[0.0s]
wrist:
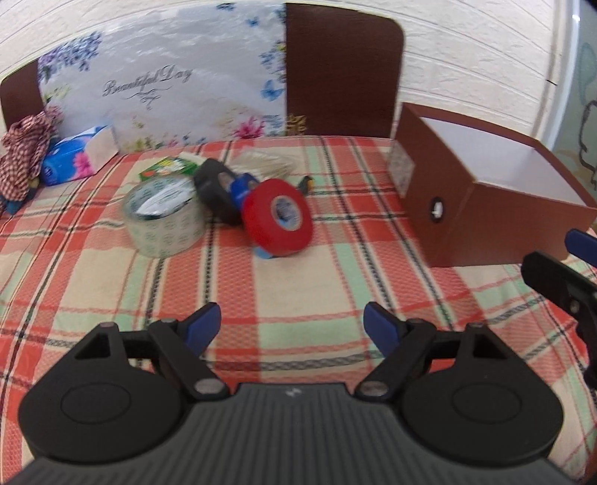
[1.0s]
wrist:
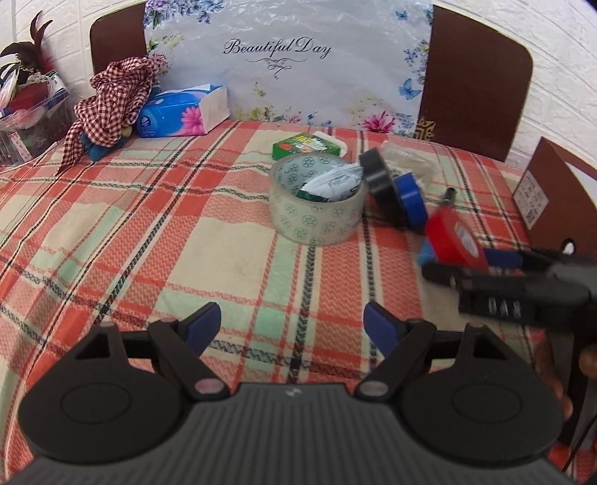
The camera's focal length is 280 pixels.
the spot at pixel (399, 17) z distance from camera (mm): 291
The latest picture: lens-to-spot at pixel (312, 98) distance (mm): 411
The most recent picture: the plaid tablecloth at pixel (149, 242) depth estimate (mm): 234
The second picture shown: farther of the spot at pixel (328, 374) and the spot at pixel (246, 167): spot at pixel (246, 167)
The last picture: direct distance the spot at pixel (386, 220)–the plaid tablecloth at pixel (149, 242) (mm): 217
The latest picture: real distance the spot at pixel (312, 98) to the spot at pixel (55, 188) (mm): 427
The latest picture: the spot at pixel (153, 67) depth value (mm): 305
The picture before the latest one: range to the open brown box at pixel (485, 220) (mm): 204
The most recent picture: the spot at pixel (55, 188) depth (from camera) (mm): 295
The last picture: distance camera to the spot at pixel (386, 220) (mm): 241
